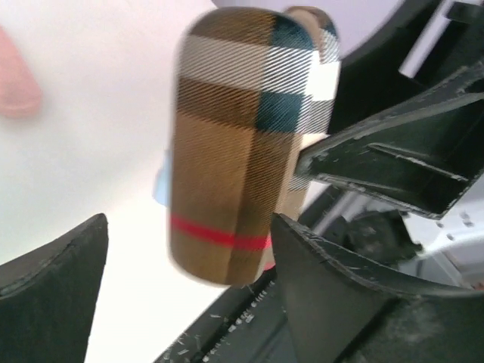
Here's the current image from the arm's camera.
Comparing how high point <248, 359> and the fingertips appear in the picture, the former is lower.
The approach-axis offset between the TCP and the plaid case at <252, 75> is 3.3 centimeters.
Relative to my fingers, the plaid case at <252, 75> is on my right.
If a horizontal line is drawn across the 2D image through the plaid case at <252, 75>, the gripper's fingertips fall below it.
